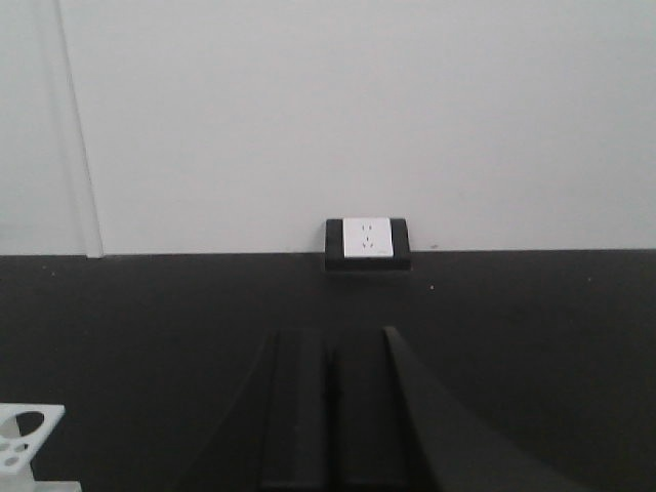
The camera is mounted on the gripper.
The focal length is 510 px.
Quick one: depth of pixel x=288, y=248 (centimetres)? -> 95.1 cm
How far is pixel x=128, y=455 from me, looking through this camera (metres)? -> 0.486 m
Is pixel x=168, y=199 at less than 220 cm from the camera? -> Yes
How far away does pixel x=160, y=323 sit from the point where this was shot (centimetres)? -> 71.7 cm
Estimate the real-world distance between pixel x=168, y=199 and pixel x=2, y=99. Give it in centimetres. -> 31.4 cm
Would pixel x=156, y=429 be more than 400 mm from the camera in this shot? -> Yes
